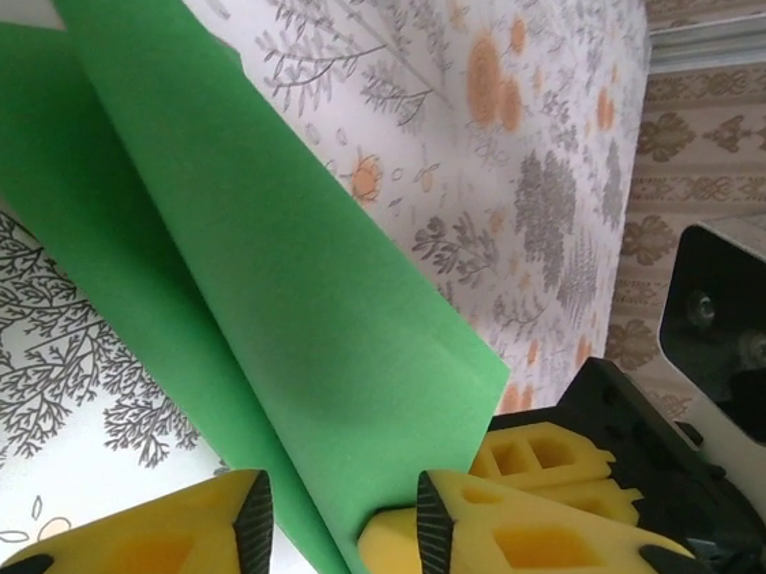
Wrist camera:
Along the gripper's pointing direction, the bright green paper sheet @ (x=340, y=379) lies ahead of the fingertips by 2 centimetres.
For a straight-on approach to the bright green paper sheet @ (x=340, y=379), shift the end effector 0 centimetres left and 1 centimetre up.
